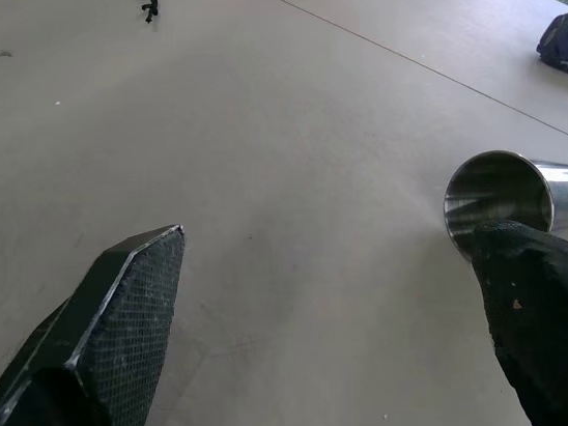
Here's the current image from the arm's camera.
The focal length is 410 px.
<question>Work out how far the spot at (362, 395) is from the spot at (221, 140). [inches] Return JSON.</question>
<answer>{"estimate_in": 5.2}</answer>
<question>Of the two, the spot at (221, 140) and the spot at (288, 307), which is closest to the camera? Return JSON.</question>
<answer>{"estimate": "spot at (288, 307)"}</answer>
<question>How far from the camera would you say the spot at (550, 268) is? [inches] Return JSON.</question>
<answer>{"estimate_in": 2.6}</answer>
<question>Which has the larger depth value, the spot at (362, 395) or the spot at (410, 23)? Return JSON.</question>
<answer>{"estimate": "spot at (410, 23)"}</answer>
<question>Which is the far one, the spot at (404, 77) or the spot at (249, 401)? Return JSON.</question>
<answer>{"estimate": "spot at (404, 77)"}</answer>
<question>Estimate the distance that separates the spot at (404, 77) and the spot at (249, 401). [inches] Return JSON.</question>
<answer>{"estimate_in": 10.3}</answer>
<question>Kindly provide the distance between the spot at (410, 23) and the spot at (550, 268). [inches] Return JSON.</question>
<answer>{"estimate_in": 14.4}</answer>
